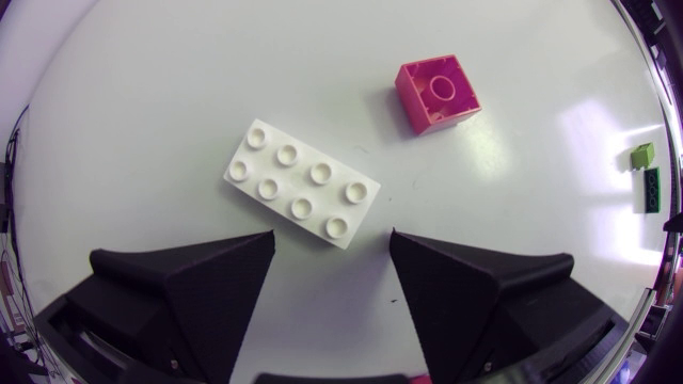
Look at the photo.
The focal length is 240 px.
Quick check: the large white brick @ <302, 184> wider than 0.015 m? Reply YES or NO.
YES
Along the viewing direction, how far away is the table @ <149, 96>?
0.131 m
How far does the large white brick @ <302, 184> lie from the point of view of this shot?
0.100 m
